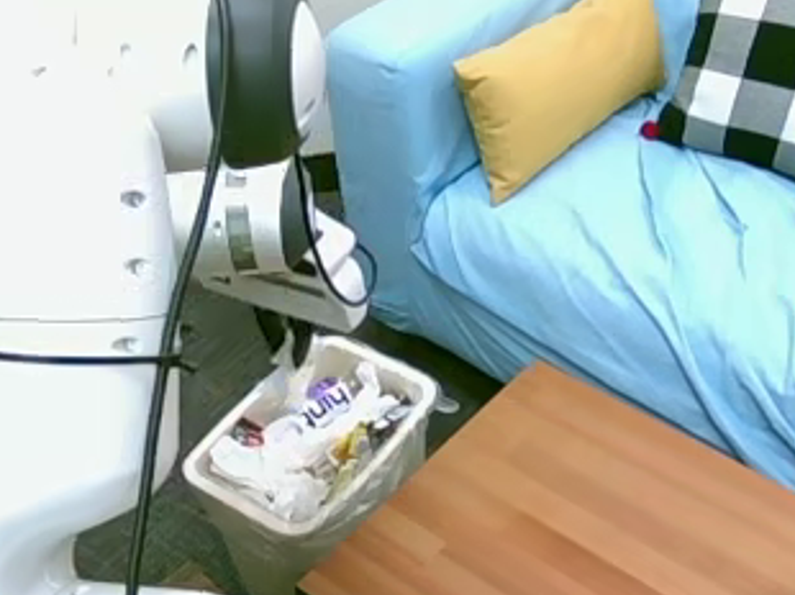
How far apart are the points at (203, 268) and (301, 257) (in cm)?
8.6
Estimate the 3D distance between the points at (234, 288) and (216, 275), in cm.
19.7
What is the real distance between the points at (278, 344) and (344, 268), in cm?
16.1
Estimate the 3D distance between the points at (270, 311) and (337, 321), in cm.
9.5
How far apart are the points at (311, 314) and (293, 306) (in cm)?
2.2
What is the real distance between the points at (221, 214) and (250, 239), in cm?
3.2
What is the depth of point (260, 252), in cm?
89.1
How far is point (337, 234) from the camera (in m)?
1.03
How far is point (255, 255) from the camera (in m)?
0.89
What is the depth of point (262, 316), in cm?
112.8
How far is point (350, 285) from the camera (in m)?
1.04
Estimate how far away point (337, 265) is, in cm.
101.5
